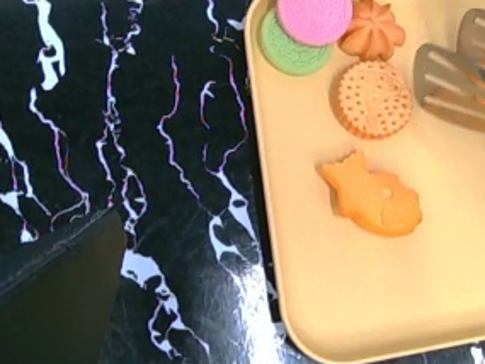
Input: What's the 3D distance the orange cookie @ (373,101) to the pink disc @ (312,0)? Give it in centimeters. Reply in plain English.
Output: Taking depth into account, the orange cookie @ (373,101) and the pink disc @ (312,0) are 6.8 cm apart.
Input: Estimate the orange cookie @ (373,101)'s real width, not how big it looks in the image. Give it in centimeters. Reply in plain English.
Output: In reality, the orange cookie @ (373,101) is 4.7 cm wide.
